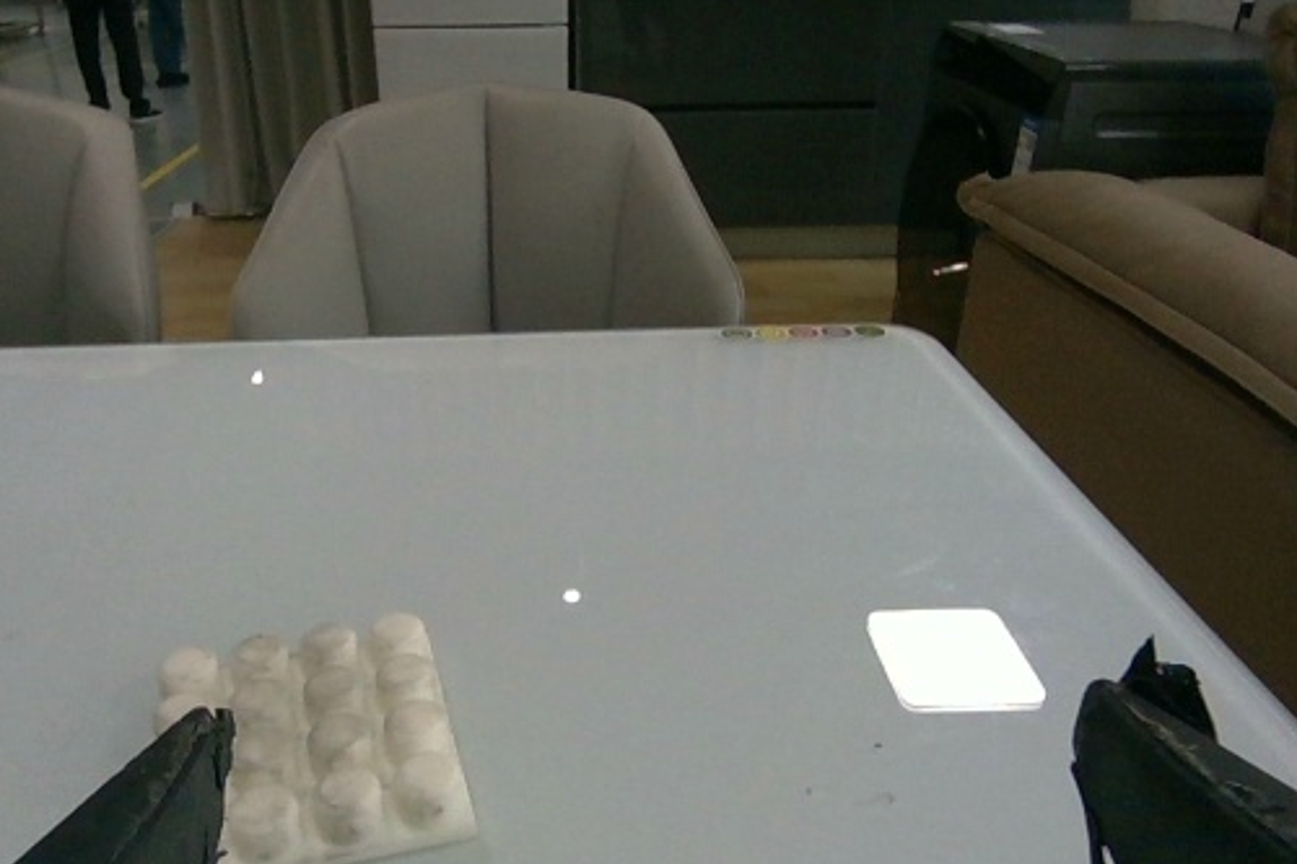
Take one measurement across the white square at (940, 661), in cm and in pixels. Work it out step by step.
Physical span ≈ 7.3 cm
Edge pixels: (880, 661), (1025, 661)
Span in pixels = 1025 − 880 = 145 px
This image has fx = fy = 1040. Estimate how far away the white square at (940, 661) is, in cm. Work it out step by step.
Depth = focal length × physical span ÷ span in pixels = 1040 × 7.3 ÷ 145 = 52.4 cm
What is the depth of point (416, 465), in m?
0.695
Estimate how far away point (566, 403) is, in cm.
77.4
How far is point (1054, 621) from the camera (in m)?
0.542
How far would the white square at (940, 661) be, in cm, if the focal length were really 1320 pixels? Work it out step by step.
Depth = focal length × physical span ÷ span in pixels = 1320 × 7.3 ÷ 145 = 66.5 cm
